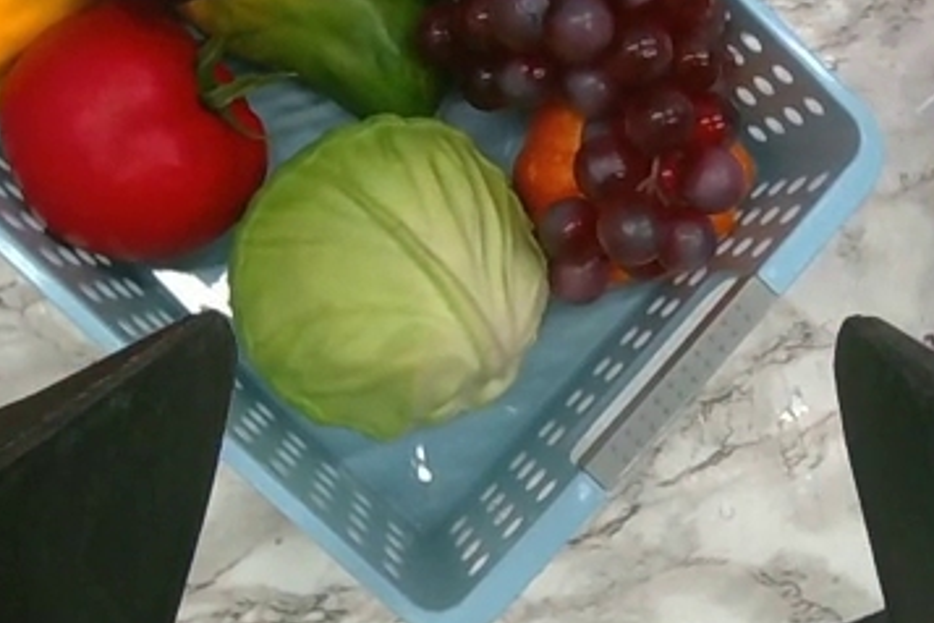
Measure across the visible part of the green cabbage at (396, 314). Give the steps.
Real span ≈ 9.2 cm
Edges: (332, 133), (434, 419)
Span in pixels = √((434 - 332)² + (419 - 133)²) = 304 px
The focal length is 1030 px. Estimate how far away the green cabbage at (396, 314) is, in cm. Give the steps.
Distance = focal length × real span / span in pixels = 1030 × 9.2 / 304 = 31.2 cm
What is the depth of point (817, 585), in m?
0.401
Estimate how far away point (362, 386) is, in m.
0.296
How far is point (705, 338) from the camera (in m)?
0.313
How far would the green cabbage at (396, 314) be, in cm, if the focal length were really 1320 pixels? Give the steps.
Distance = focal length × real span / span in pixels = 1320 × 9.2 / 304 = 39.9 cm
